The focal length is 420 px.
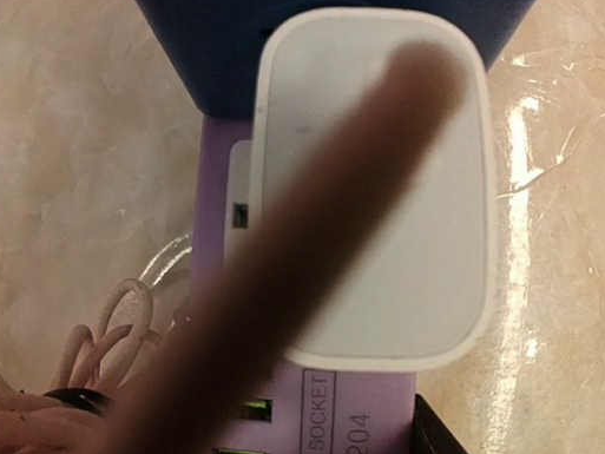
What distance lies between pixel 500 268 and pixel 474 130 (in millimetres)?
82

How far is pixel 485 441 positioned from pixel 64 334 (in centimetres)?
13.5

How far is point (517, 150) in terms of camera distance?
118mm

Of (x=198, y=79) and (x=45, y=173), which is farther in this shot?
(x=45, y=173)

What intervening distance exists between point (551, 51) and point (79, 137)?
169 mm

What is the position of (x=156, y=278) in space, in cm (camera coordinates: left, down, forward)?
(4.3, 1.6, 11.8)

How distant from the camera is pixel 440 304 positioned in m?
0.045

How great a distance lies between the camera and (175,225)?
0.120 m

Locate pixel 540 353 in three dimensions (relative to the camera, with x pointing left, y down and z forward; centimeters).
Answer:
(-7.2, 3.8, 10.8)

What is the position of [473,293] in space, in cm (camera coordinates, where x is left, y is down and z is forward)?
(-1.9, 0.8, 4.5)

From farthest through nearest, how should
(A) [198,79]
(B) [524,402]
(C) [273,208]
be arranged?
(B) [524,402], (A) [198,79], (C) [273,208]

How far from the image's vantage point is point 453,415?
0.107 meters

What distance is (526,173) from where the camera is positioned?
0.117 metres

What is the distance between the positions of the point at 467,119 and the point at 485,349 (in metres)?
0.088

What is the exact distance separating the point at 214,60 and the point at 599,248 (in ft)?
0.412

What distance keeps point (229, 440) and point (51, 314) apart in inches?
3.21

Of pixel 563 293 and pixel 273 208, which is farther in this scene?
pixel 563 293

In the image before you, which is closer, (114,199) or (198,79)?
(198,79)

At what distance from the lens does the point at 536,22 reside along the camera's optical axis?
12.4cm

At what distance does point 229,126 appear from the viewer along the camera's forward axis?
0.286 ft

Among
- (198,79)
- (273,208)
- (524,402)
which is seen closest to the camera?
(273,208)

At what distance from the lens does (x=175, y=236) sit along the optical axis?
4.69 inches

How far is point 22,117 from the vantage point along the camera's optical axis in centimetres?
12.9
